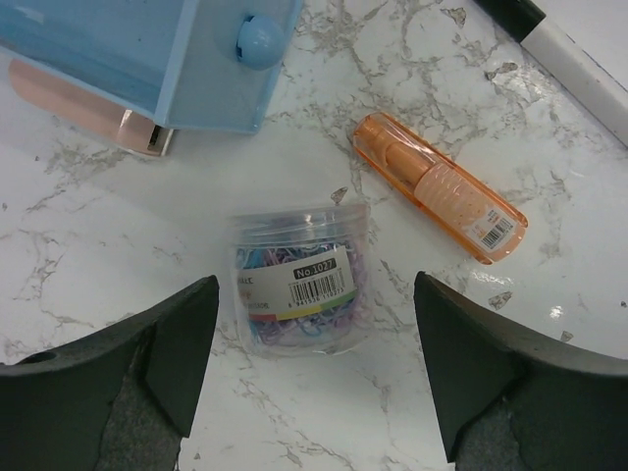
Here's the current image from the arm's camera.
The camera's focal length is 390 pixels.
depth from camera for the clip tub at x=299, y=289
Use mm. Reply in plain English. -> The camera sees the clip tub at x=299, y=289 at a depth of 137 mm.
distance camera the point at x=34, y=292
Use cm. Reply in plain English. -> In this image, the depth of the point at x=34, y=292 is roughly 23.5 cm.
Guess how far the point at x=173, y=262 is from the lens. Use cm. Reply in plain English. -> From the viewpoint of this photo, the point at x=173, y=262 is 21.1 cm away.
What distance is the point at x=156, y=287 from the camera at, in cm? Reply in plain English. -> From the lens, the point at x=156, y=287 is about 21.6 cm away.
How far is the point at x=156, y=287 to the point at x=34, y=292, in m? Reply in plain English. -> The estimated distance from the point at x=34, y=292 to the point at x=156, y=287 is 0.087 m.
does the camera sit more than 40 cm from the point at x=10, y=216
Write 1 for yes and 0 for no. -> 0
